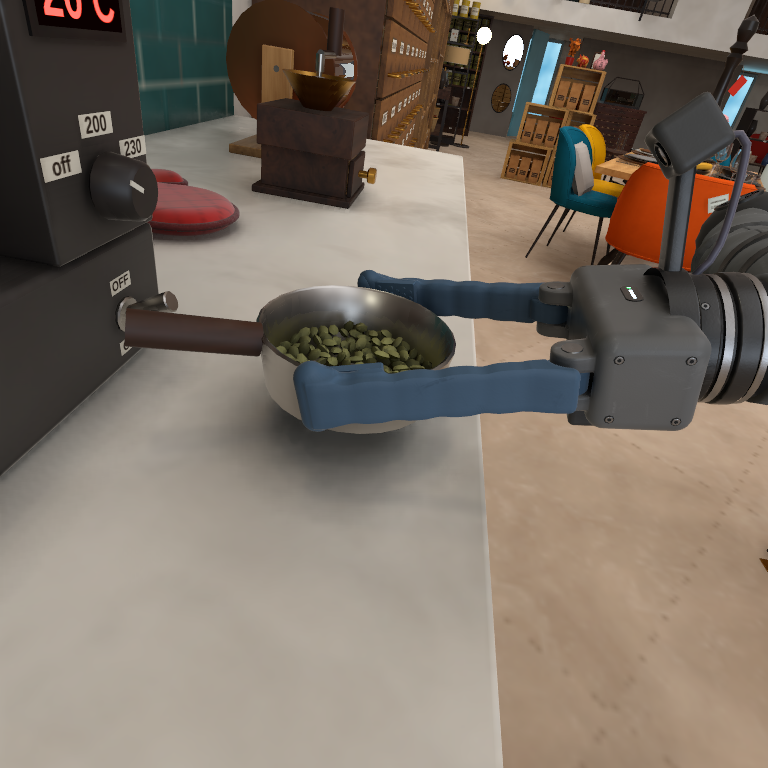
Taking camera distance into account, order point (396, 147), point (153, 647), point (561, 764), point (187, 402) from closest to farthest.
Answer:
point (153, 647)
point (187, 402)
point (561, 764)
point (396, 147)

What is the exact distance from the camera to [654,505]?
1.628 m

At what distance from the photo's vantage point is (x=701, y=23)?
308.62 inches

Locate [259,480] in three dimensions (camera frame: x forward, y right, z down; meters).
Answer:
(0.255, -0.063, 0.049)

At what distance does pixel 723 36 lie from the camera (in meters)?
7.891

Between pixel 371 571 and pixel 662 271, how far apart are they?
0.191m

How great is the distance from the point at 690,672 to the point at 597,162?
3.919 meters

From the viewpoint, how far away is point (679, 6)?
7762 mm

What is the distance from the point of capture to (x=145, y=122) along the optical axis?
90.3 centimetres

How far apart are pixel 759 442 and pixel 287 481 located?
238.7cm

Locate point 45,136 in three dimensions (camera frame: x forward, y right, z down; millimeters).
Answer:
(217, -147, -108)

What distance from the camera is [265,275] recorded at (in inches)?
18.47

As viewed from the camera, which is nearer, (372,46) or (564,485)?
(372,46)

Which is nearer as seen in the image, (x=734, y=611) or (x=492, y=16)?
(x=734, y=611)

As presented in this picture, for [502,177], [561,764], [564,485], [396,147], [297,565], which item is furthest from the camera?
[502,177]

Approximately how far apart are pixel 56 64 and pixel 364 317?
195 mm

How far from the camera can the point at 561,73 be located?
18.264 feet

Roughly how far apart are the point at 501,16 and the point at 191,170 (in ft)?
33.401

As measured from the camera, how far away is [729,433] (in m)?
2.060

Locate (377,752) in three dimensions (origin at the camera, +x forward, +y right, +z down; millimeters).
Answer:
(164, -2, 121)

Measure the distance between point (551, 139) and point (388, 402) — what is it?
21.913 ft

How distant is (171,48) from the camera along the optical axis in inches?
36.99
